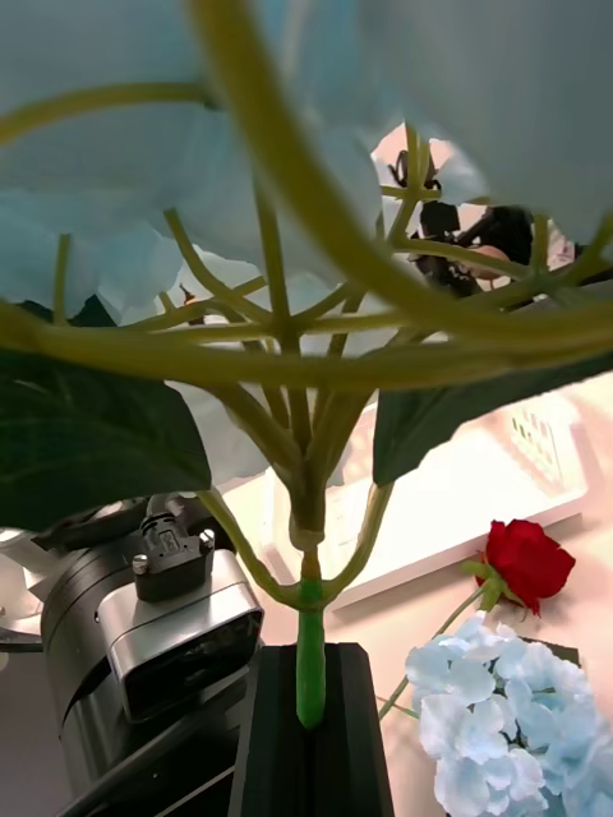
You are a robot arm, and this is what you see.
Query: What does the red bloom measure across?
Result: Roughly 5.5 centimeters
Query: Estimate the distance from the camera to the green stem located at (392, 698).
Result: Roughly 45.6 centimeters
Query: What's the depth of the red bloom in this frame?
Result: Roughly 45.7 centimeters
